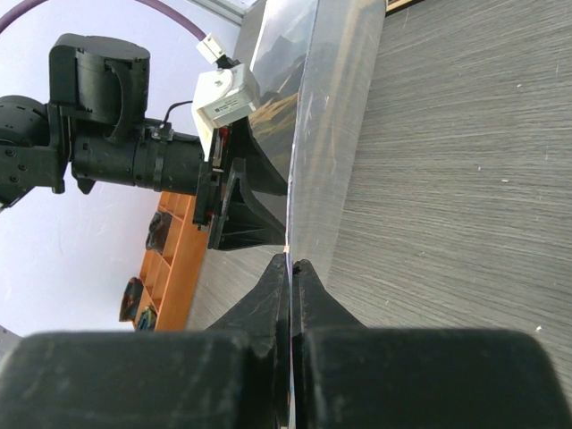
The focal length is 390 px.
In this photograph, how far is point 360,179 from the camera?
36.1cm

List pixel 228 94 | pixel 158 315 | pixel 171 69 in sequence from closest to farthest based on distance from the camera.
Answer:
pixel 228 94 < pixel 158 315 < pixel 171 69

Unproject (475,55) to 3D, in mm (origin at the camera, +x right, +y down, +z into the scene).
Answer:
(140, -117, 279)

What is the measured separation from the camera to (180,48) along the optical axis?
867 millimetres

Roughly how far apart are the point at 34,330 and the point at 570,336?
93.1 centimetres

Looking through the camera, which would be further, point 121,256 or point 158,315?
point 121,256

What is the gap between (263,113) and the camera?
0.604m

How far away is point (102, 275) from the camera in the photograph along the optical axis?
2.820 feet

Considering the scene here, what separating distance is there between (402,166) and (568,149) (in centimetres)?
12.5

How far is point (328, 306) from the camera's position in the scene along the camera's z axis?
0.308 ft

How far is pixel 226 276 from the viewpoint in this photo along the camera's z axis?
0.577 m

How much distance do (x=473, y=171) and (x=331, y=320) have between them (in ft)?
0.707

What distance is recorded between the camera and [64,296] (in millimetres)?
830

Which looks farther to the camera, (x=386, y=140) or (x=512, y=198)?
(x=386, y=140)

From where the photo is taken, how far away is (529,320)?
20.4 centimetres

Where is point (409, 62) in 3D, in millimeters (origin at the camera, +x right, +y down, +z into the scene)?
(111, -136, 341)

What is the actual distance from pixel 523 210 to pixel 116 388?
245 millimetres
